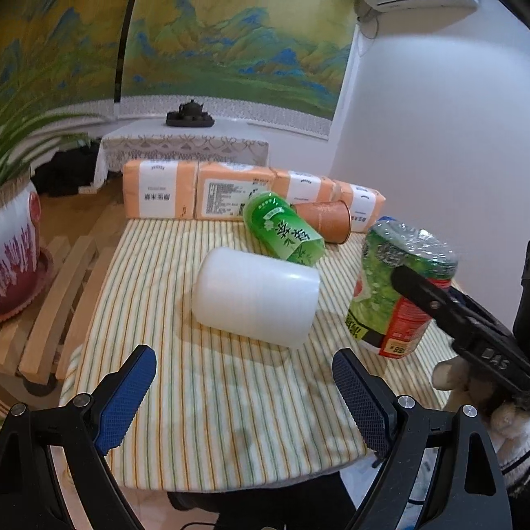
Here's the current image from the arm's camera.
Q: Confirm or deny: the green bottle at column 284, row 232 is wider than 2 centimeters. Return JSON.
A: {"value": true}
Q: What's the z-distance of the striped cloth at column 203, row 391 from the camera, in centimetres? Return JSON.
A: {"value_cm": 18}
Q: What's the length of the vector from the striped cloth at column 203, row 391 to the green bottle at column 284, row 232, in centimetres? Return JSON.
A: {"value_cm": 20}
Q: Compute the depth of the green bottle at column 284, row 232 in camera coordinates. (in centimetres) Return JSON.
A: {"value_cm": 29}
